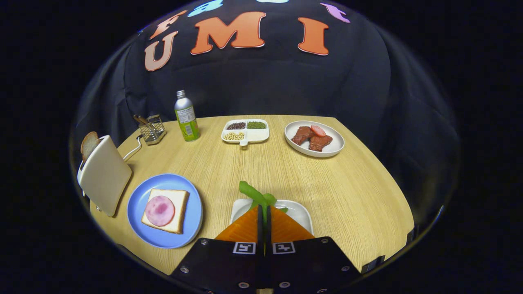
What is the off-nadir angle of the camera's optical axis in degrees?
Around 53 degrees
